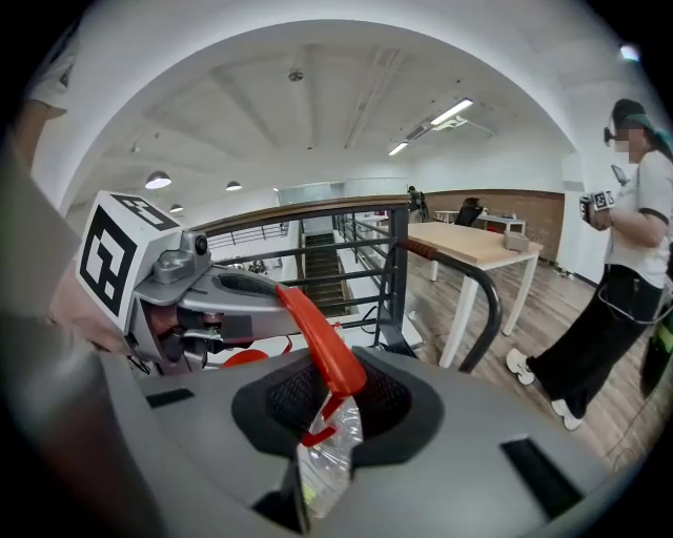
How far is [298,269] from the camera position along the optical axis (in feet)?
16.149

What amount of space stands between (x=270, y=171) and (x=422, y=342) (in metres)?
7.030

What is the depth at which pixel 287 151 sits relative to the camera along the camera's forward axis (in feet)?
16.549

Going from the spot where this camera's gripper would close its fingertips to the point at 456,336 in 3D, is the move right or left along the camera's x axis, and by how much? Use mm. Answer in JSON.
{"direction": "right", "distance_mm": 658}

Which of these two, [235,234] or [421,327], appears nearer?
[421,327]

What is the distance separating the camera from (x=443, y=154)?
3.924m

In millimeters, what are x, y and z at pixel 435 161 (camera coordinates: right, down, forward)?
(3354, -3726, 4331)

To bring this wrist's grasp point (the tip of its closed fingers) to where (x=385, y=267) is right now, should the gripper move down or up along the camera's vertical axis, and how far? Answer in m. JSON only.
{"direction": "up", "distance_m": 0.060}

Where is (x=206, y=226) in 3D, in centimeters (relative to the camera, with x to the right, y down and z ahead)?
(-72.0, -23.3, 70.2)

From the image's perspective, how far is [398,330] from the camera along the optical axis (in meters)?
0.562

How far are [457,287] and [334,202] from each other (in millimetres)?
1921

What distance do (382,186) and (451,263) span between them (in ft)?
21.959

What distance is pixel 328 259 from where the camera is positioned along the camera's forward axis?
611.2cm

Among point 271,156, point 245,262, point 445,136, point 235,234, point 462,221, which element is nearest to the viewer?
point 245,262

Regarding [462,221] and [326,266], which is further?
[326,266]

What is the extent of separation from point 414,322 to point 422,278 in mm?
972

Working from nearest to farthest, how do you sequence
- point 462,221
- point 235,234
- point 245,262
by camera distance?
point 245,262 < point 462,221 < point 235,234

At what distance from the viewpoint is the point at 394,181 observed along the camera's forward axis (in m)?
5.826

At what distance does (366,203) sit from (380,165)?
6.339m

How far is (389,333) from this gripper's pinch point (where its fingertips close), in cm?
63.8

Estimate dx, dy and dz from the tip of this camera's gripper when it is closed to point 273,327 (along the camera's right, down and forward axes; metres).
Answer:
(-0.044, -0.007, 0.009)

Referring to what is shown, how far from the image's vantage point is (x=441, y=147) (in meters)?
3.877

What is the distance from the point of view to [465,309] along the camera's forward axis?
0.651 meters

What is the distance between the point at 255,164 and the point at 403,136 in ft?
18.109

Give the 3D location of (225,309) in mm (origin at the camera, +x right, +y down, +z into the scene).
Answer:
(-80, 29, 96)

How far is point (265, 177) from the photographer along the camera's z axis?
548.4 cm

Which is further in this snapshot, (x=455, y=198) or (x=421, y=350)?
(x=455, y=198)
